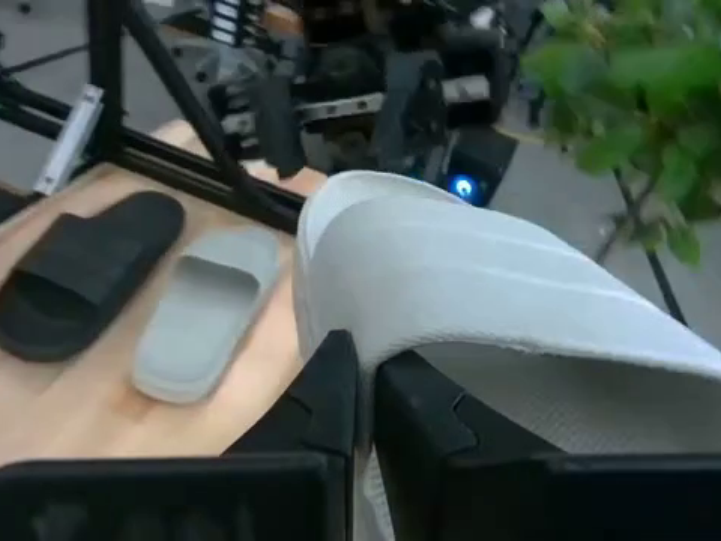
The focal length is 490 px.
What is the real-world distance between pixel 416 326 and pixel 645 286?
2.967 m

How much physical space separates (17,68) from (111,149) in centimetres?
257.0

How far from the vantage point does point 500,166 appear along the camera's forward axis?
6.597 feet

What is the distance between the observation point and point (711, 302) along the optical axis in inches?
107.22

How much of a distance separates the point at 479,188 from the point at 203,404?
69.49 inches

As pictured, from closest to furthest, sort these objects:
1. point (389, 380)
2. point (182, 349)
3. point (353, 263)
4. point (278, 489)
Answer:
point (278, 489) → point (389, 380) → point (353, 263) → point (182, 349)

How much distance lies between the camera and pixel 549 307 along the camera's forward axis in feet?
0.385

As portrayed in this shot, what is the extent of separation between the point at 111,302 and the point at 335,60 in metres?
0.322

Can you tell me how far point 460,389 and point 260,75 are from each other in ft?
0.832

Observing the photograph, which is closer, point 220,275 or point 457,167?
point 220,275

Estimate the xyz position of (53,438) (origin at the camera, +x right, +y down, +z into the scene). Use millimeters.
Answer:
(-248, 135, 375)

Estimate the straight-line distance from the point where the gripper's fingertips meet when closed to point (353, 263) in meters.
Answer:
0.027

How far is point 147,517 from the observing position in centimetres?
3.5

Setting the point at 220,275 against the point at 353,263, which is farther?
the point at 220,275

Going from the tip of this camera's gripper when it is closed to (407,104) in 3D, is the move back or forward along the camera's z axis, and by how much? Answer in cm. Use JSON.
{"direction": "forward", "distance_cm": 14.4}

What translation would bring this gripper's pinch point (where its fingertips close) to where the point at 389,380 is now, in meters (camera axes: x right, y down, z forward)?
(0.002, 0.001, -0.027)

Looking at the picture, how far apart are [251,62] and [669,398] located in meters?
0.263

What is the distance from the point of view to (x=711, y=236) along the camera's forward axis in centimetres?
340.0

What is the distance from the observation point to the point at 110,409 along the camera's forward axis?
409 millimetres

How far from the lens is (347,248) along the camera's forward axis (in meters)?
0.135

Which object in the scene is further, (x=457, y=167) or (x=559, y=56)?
(x=457, y=167)

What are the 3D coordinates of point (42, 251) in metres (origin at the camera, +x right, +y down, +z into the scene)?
(-0.306, -0.018, 0.447)

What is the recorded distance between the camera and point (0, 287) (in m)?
0.435

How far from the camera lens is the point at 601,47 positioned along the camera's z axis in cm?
33.1

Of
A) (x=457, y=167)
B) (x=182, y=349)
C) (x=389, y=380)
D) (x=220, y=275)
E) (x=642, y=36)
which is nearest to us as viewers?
(x=389, y=380)

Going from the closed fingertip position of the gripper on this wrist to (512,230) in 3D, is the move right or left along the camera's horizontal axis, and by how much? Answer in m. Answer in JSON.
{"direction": "right", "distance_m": 0.043}

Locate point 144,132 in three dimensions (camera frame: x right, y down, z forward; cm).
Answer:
(-32.0, -20.4, 70.2)
